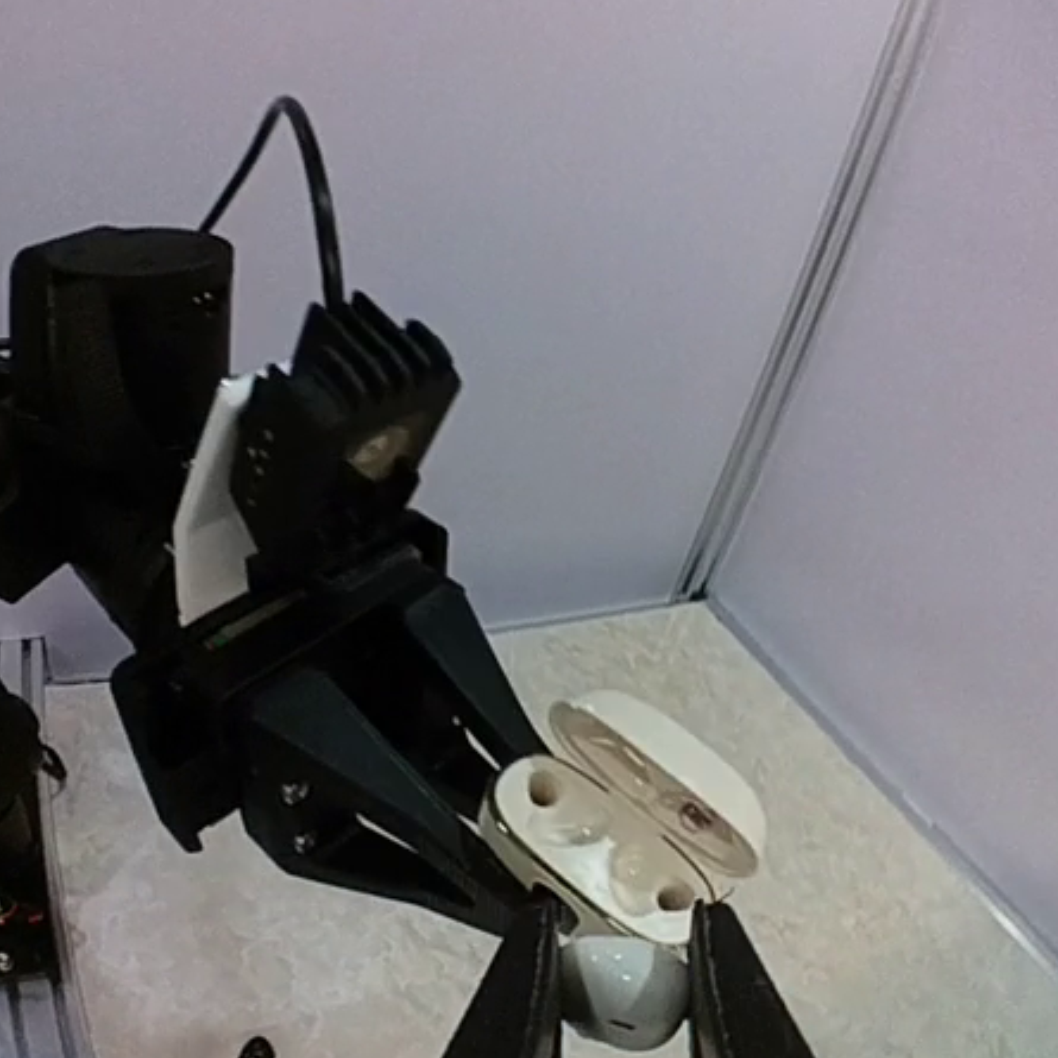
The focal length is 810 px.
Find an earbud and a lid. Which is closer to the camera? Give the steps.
Earbud: at (621, 983), depth ≈ 8.5 cm
Lid: at (616, 738), depth ≈ 15.7 cm
Depths: 8.5 < 15.7
Closer: earbud
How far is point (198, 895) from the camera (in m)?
0.452
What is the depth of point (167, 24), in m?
0.395
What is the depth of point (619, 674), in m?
0.795
